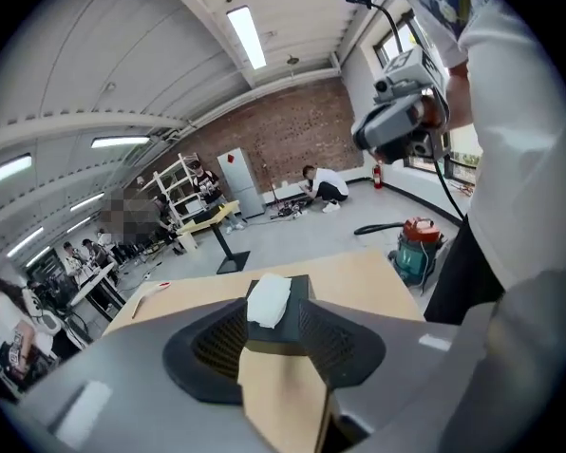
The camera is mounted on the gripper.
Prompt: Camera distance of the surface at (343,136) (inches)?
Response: about 113.6 inches

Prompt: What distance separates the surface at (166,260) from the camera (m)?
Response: about 2.651 meters

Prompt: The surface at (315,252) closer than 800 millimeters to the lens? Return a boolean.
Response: false

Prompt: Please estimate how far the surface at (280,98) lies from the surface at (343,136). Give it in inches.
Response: about 64.5 inches

